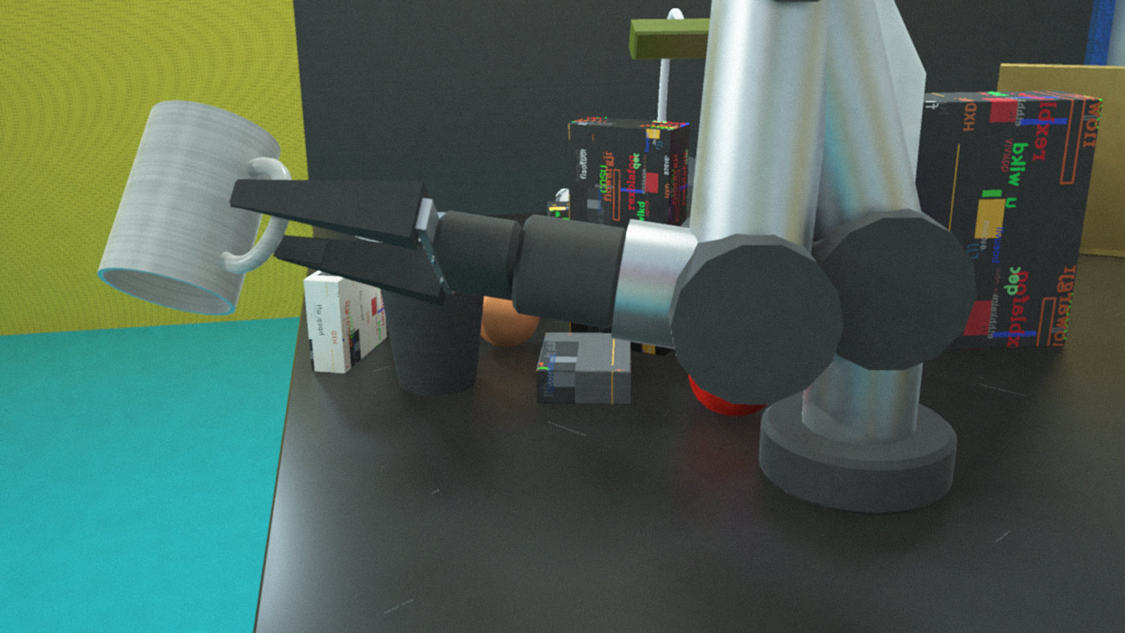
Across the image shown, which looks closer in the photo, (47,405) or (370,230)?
(370,230)

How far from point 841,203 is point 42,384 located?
289.1 cm

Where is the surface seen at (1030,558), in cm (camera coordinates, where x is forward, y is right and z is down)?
(56.0, 25.3, 13.1)

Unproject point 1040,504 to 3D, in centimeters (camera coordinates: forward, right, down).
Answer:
(61.6, 28.4, 11.2)

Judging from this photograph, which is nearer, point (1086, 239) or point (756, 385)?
point (756, 385)

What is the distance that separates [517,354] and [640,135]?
0.679ft

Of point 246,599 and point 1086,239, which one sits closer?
point 1086,239

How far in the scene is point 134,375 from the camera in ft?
9.854

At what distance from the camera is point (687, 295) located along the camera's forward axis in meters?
0.536

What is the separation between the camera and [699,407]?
757 millimetres

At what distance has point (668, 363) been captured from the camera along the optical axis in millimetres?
842

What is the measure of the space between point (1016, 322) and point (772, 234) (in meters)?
0.416

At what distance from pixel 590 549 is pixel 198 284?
262 mm

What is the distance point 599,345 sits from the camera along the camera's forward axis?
806mm

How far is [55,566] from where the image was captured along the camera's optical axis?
203.6 cm

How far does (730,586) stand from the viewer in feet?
1.761

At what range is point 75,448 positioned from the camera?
8.342ft
